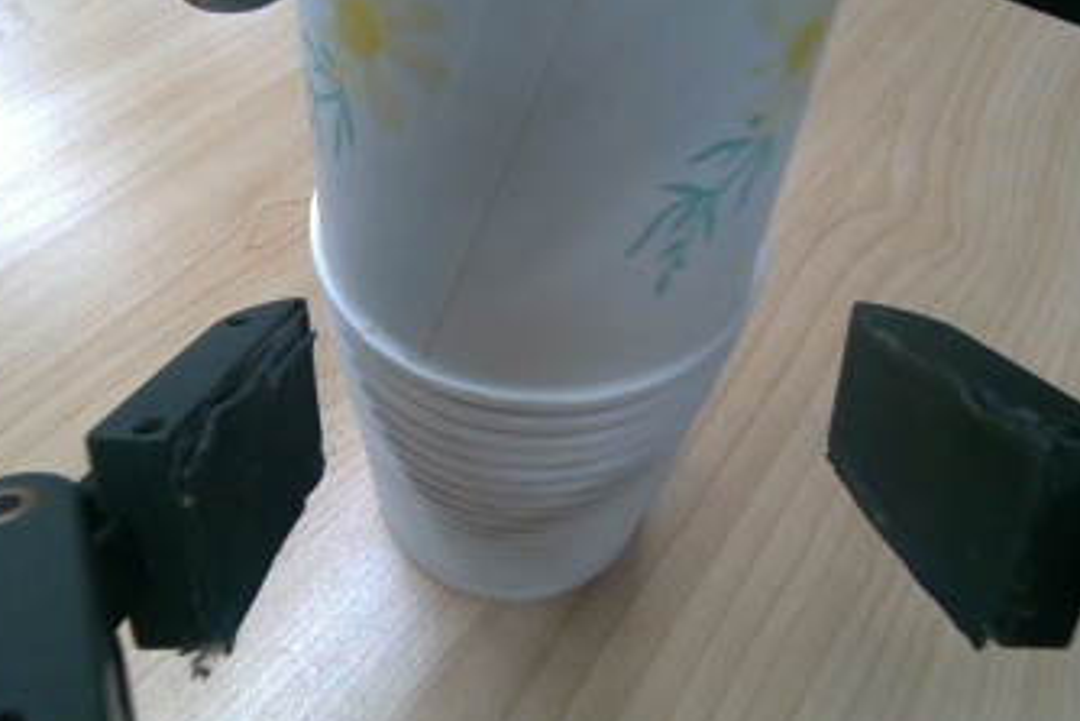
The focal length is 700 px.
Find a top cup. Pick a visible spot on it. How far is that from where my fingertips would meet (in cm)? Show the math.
Where the fingertips would meet: pixel (593, 399), depth ≈ 11.4 cm
Top cup: pixel (561, 101), depth ≈ 5.8 cm
Ahead = object depth - fingertip depth = 5.8 - 11.4 = -5.6 cm
Right of the fingertips ≈ -0.7 cm
Down from the fingertips ≈ -2.8 cm
Straight-line distance = √(ahead² + right² + down²) = √((-5.6)² + (-0.7)² + (-2.8)²) = 6.3 cm
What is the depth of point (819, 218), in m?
0.257
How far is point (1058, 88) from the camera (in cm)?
31.7
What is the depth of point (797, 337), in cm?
22.5
